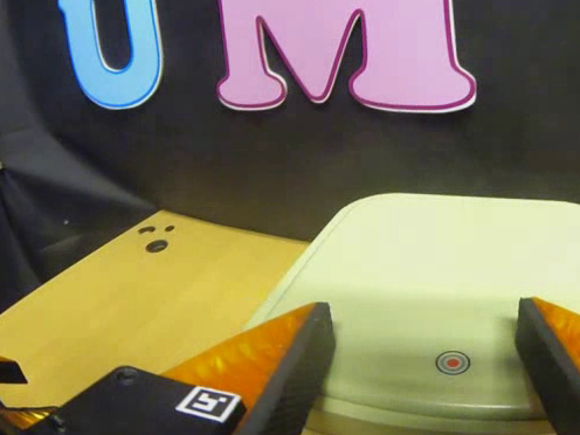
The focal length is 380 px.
Query: From the camera, how far is the lid near (463, 282) in cm? Round it. Don't use digits.
Result: nineteen centimetres
Query: For this photo, is the spot at pixel (188, 290) or the spot at pixel (255, 55) closer to the camera?
Result: the spot at pixel (255, 55)
Query: Let me know the depth of the spot at pixel (103, 247). In cm, please. Round it. Don't use digits.
Result: eighty-six centimetres
